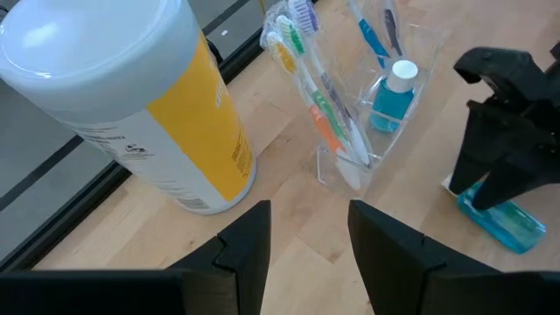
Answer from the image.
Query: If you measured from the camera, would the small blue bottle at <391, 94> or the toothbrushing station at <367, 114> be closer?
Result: The small blue bottle.
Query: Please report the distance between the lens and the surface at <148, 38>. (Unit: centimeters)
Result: 13.8cm.
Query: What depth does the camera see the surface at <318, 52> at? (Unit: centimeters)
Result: 22.4cm.
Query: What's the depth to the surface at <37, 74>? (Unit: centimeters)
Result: 13.3cm.
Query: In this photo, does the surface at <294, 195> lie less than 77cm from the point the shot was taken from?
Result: Yep.
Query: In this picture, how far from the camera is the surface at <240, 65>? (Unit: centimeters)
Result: 39.7cm.
